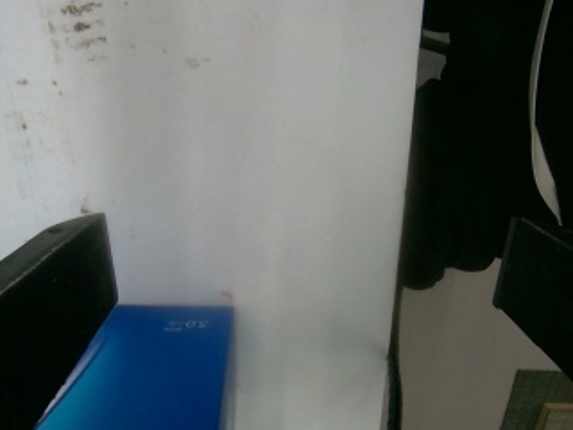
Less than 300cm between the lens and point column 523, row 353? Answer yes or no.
yes
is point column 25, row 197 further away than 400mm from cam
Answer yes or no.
no
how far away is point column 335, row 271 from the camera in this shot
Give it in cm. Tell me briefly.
In this image, the depth of point column 335, row 271 is roughly 33.6cm.
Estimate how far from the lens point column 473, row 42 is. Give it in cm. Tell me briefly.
The distance between the lens and point column 473, row 42 is 39.4cm.
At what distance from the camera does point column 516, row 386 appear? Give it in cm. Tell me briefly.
Point column 516, row 386 sits 131.8cm from the camera.
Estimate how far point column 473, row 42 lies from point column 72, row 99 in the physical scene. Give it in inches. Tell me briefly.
distance from point column 72, row 99 to point column 473, row 42 is roughly 14.7in
